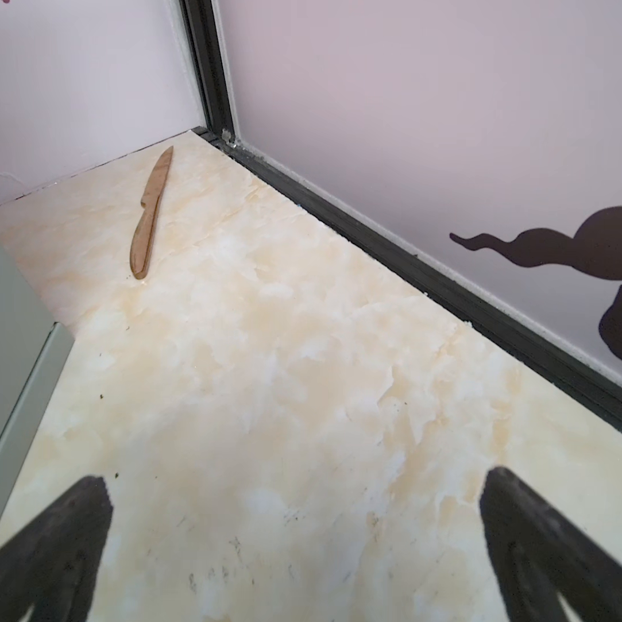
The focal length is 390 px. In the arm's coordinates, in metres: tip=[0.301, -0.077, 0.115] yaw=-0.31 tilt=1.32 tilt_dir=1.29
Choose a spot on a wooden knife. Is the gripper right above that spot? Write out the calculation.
Wooden knife: pixel (152, 213)
Going straight down, the gripper lands at: (321, 597)
Error right in the image ~ -0.144 m
Error up in the image ~ 0.283 m
Image right, in the arm's axes = (cos(yaw), sin(yaw)) = (cos(-0.31), sin(-0.31)) = (0.952, -0.305)
Image up, in the arm's axes = (-sin(yaw), cos(yaw)) = (0.305, 0.952)
Move = error right * image right + error up * image up = -0.144 * (0.952, -0.305) + 0.283 * (0.305, 0.952) = (-0.051, 0.313) m
Target = tip + move = (0.301, -0.077) + (-0.051, 0.313) = (0.250, 0.236) m
Distance to move = sqrt((-0.051)**2 + 0.313**2) = 0.317 m
Lined up (within 0.02 m)? 0.317 >= 0.02, so no
